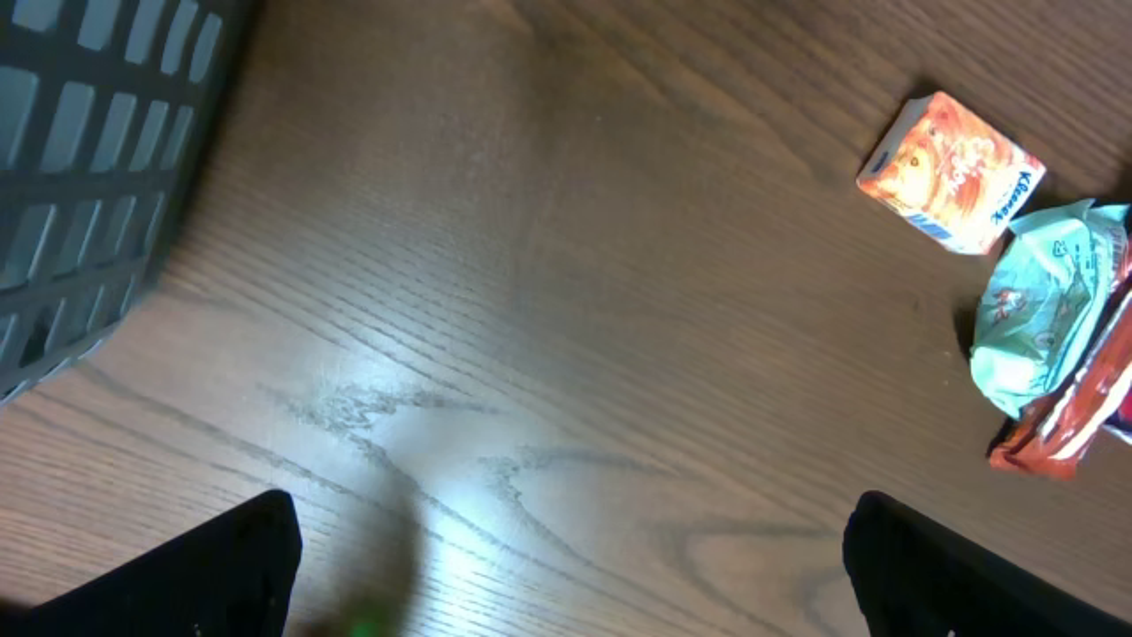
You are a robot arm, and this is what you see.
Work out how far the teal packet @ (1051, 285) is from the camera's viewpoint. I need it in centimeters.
30.0 centimeters

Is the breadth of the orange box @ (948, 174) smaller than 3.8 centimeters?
No

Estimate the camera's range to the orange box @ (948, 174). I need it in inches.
11.2 inches

